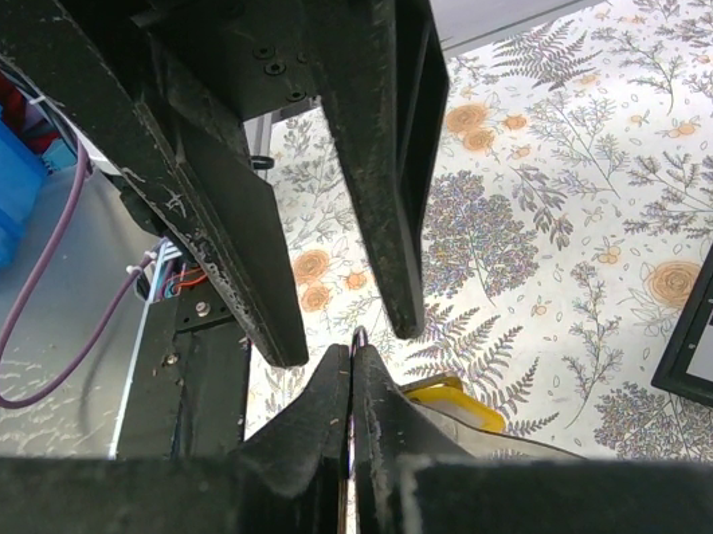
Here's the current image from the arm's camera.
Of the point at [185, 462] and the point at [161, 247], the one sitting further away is the point at [161, 247].
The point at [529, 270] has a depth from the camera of 44.9 centimeters.
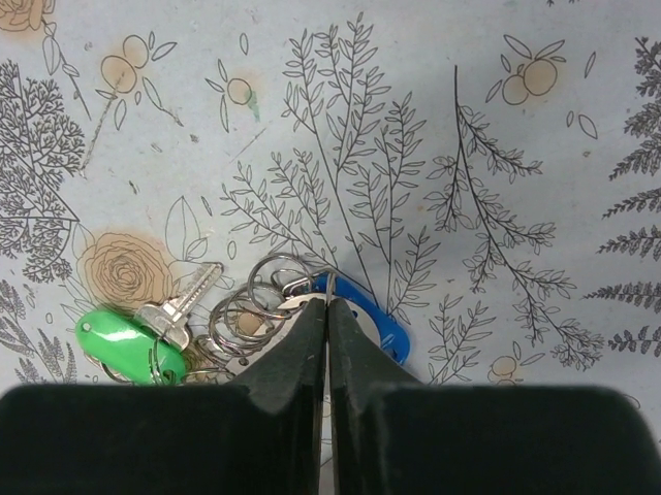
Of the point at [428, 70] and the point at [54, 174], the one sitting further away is the point at [54, 174].
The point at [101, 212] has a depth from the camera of 17.0 centimeters.
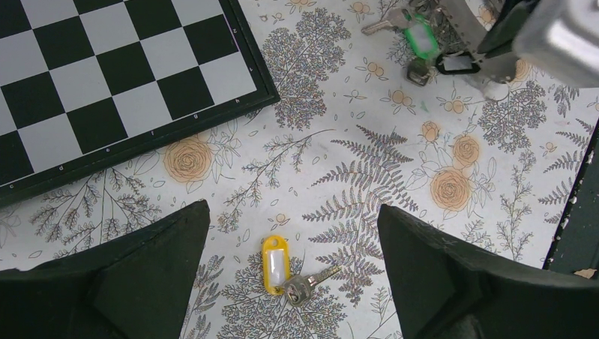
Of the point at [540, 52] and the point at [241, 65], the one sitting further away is the point at [241, 65].
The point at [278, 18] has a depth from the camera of 29.7 centimeters.
